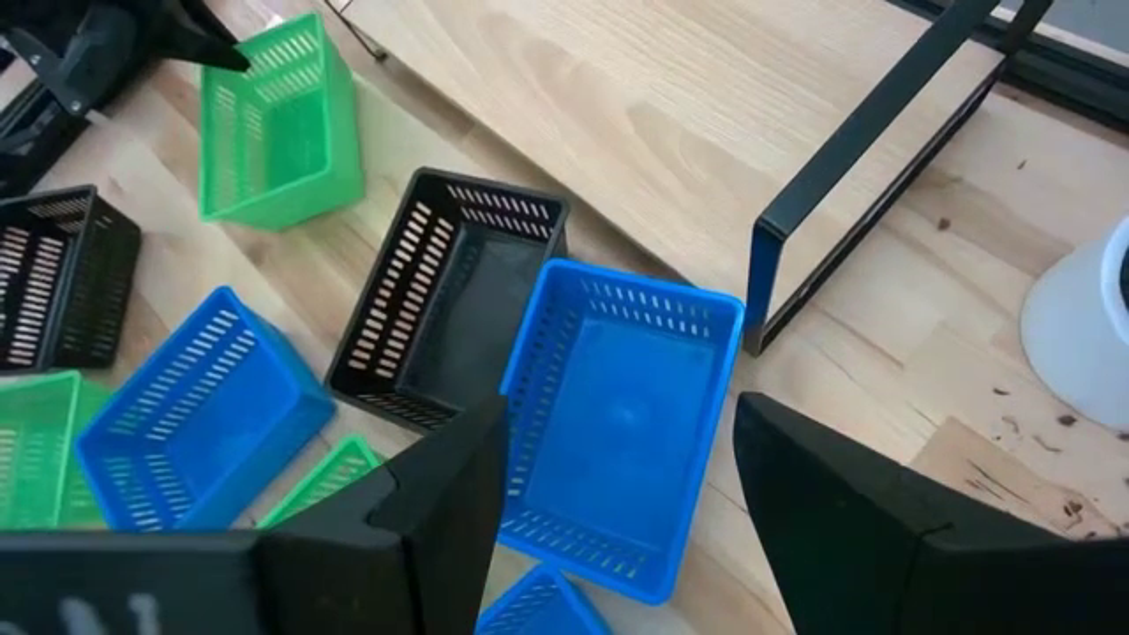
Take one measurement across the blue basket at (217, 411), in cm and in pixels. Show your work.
Actual size: about 11.7 cm
Edge pixels: (136, 374), (261, 491)
Size in pixels = sqrt((261 - 136)^2 + (491 - 374)^2) = 171 px
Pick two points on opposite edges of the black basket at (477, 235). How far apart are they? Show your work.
Actual size: about 16.0 cm
Edge pixels: (398, 422), (501, 184)
Size in pixels = sqrt((501 - 398)^2 + (422 - 184)^2) = 259 px
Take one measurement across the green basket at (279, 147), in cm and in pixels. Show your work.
Actual size: about 12.6 cm
Edge pixels: (201, 132), (355, 115)
Size in pixels = sqrt((355 - 201)^2 + (132 - 115)^2) = 155 px
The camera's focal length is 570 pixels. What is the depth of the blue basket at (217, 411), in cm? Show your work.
Distance from the camera = focal length * actual size / size in pixels = 570 * 11.7 / 171 = 39.0 cm
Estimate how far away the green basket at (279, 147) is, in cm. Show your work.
Distance from the camera = focal length * actual size / size in pixels = 570 * 12.6 / 155 = 46.3 cm
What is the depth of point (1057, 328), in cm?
27.5
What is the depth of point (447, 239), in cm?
41.1
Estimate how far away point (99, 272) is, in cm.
46.2
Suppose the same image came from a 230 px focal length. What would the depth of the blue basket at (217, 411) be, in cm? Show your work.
Distance from the camera = focal length * actual size / size in pixels = 230 * 11.7 / 171 = 15.7 cm
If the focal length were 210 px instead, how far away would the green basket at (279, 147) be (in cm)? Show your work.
Distance from the camera = focal length * actual size / size in pixels = 210 * 12.6 / 155 = 17.1 cm
